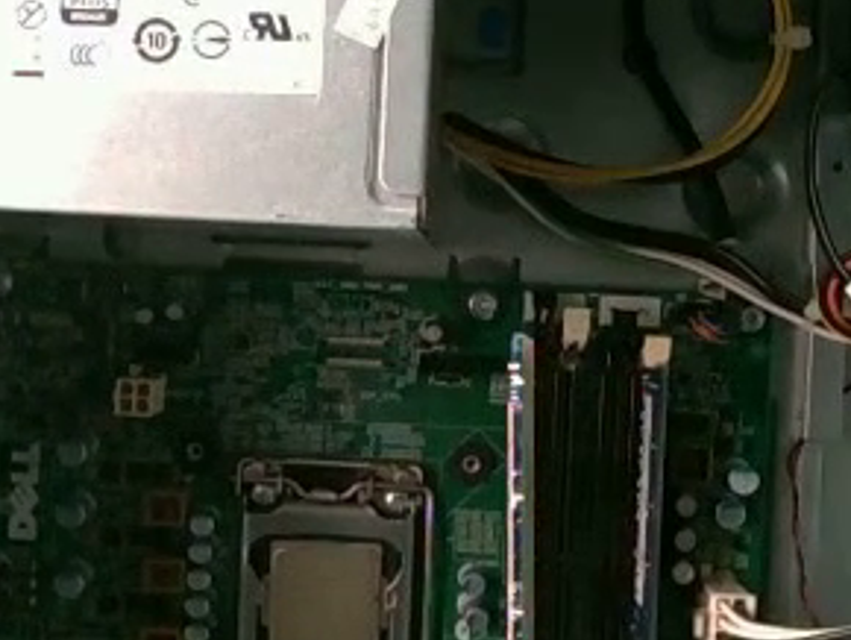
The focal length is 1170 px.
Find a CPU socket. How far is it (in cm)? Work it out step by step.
Pixel: (330, 526)
Edges: (242, 588), (415, 588)
Apparent span = 415 - 242 = 173 px
Physical span ≈ 4.6 cm
Depth = focal length × physical span / apparent span = 1170 × 4.6 / 173 = 31.1 cm
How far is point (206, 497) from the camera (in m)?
0.32
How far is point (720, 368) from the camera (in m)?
0.32
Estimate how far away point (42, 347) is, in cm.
31.5
